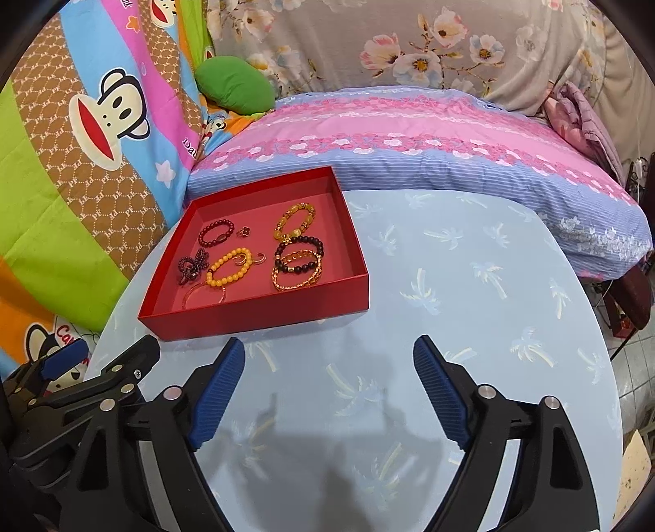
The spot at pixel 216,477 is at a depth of 5.8 inches.
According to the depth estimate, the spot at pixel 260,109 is 30.4 inches from the camera.
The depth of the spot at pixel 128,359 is 3.9 inches.
